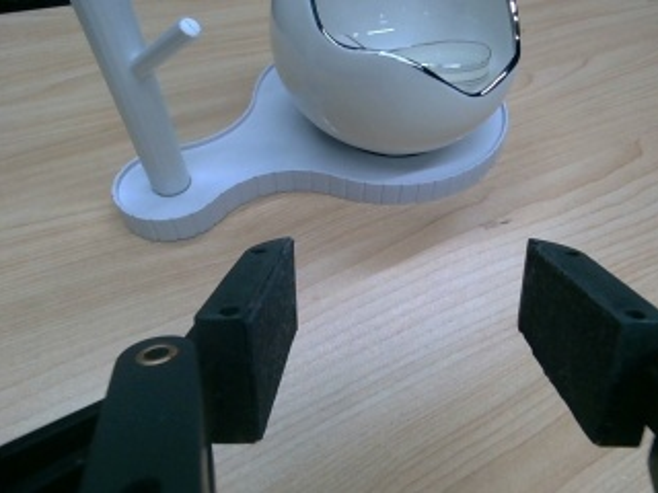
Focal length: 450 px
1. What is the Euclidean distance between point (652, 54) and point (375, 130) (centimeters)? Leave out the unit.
32.5
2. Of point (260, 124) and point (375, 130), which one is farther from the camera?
point (260, 124)
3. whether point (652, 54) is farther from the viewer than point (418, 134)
yes
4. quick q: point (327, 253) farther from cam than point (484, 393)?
yes
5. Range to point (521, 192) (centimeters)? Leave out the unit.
26.3
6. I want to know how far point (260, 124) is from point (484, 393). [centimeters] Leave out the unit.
19.7
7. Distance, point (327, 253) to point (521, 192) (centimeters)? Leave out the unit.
12.6
